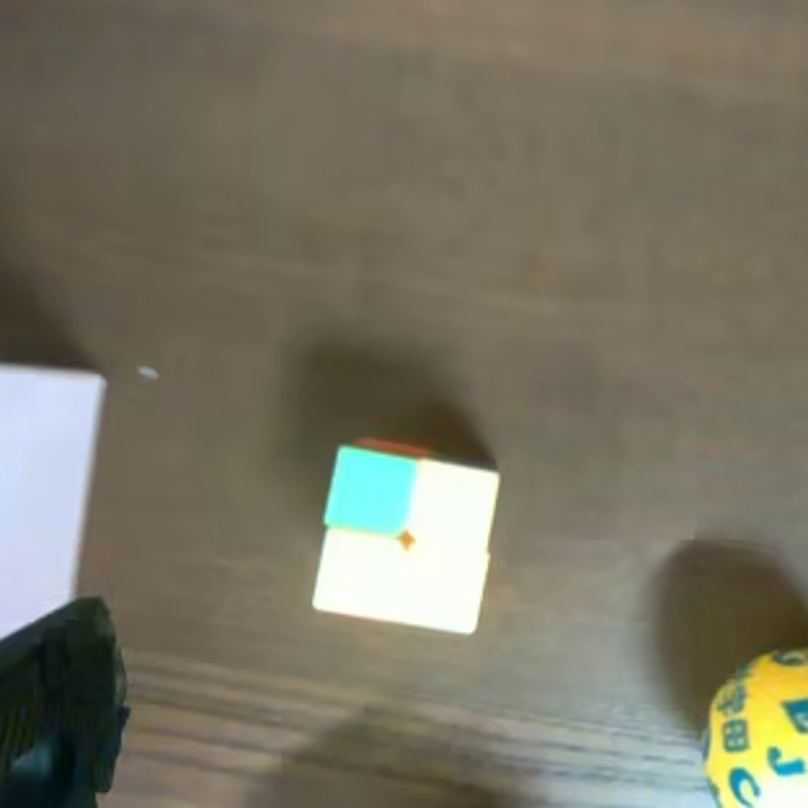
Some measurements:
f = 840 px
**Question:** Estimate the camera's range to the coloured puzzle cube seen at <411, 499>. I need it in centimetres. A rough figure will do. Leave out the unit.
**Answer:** 26

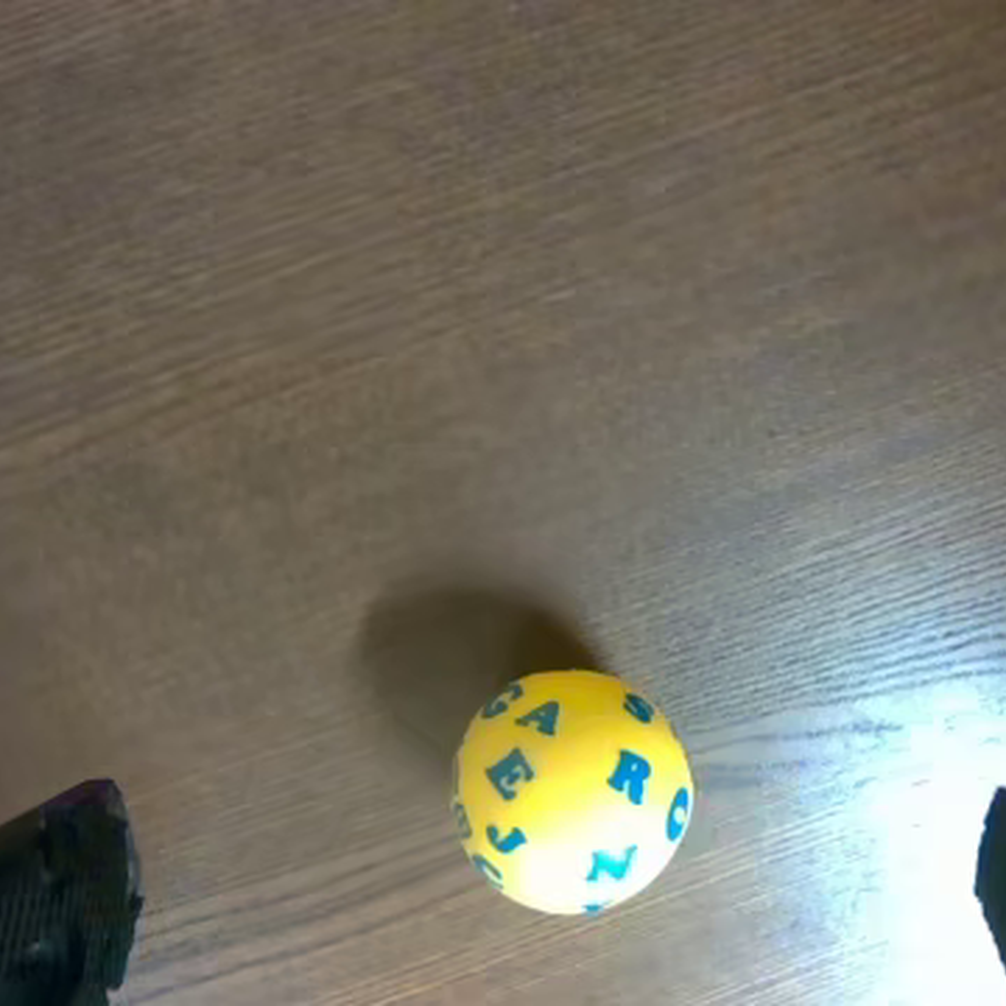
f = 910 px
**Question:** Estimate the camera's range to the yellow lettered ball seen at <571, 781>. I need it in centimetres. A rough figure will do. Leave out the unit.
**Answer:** 23

